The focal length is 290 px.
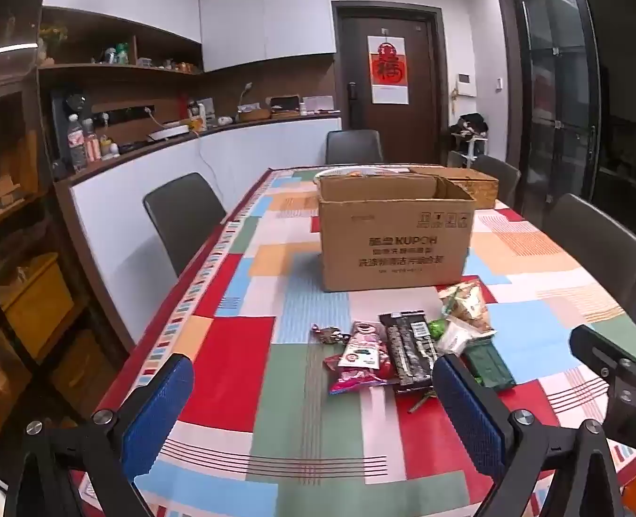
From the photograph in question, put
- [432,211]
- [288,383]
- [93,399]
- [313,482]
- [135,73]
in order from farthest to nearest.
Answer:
[135,73], [93,399], [432,211], [288,383], [313,482]

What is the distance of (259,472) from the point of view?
0.693 feet

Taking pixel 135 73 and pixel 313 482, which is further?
pixel 135 73

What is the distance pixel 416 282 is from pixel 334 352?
0.188 m

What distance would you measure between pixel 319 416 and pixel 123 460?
252mm

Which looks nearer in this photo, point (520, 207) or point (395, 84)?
point (520, 207)

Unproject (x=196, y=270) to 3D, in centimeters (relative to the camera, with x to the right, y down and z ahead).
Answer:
(-24.5, 2.3, 54.5)

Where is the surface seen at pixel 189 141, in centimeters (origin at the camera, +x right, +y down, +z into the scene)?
(-75.0, -70.3, 149.3)

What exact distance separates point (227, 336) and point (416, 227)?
310 mm

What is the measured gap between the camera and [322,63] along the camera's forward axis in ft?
6.605

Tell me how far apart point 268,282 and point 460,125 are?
2.396 metres

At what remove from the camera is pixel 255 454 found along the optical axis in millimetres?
229

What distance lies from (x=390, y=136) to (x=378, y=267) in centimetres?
242.6

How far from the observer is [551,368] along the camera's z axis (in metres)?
0.266

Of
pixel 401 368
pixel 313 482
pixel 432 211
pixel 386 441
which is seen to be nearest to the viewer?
pixel 313 482

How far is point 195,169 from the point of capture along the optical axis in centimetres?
157.4

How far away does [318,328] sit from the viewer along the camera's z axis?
0.377m

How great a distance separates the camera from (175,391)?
0.087 m

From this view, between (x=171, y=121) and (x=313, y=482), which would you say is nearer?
(x=313, y=482)

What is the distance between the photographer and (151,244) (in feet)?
3.749

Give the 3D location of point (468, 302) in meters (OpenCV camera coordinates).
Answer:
(0.200, 0.057, 0.346)

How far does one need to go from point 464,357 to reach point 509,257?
1.074 feet

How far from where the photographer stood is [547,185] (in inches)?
57.29
